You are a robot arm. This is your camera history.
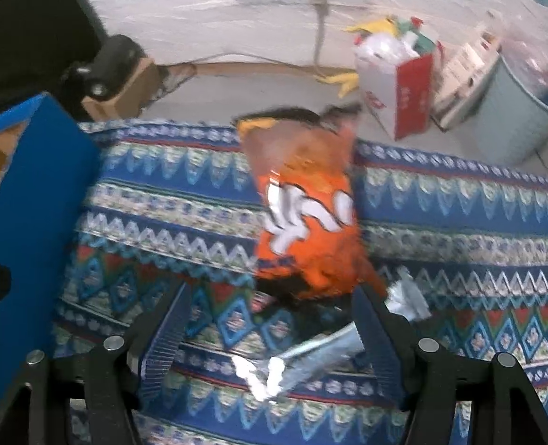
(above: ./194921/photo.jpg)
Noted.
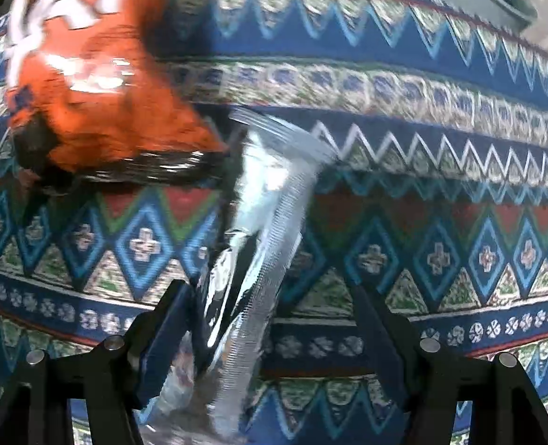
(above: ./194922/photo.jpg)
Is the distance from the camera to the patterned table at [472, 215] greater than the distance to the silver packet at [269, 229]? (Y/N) Y.
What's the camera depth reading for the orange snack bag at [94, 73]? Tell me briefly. Roughly 71 mm.
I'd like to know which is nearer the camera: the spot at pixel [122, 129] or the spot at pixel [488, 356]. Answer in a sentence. I'd say the spot at pixel [122, 129].
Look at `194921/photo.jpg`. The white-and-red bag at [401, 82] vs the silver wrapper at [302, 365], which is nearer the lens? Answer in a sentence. Pretty sure it's the silver wrapper.
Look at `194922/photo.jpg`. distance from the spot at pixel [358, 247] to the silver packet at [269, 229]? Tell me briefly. 51 mm or so.
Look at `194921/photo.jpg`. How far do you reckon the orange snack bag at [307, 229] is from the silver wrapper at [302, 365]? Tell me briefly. Just about 101 mm.
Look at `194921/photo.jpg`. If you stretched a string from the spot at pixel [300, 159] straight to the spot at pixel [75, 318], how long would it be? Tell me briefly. 248 mm or so.
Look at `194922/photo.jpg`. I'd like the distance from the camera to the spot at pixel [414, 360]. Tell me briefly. Approximately 68 mm.
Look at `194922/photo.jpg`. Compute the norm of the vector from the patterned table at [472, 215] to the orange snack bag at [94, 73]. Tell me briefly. Looks like 182 mm.
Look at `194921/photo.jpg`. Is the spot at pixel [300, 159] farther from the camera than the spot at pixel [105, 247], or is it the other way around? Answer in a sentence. That's the spot at pixel [105, 247].
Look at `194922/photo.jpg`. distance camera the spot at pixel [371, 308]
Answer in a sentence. The spot at pixel [371, 308] sits about 93 mm away.
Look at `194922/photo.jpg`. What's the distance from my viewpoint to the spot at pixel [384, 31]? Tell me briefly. Estimated at 131 mm.
